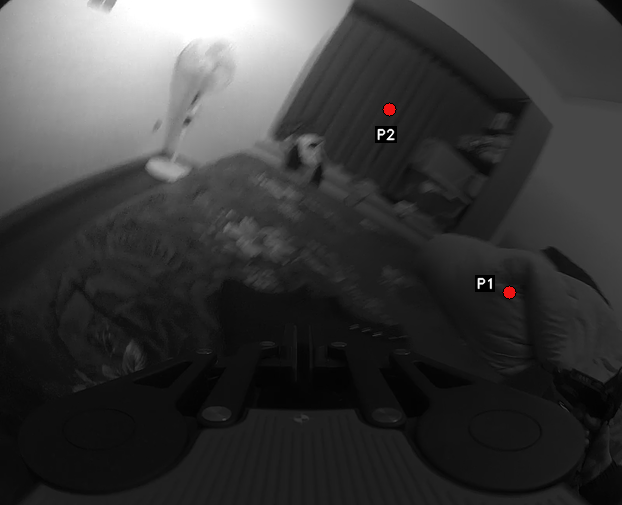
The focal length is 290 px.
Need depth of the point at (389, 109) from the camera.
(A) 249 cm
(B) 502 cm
A
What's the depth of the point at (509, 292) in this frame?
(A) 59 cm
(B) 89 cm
B
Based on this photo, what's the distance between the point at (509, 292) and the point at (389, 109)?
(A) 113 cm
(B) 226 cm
B
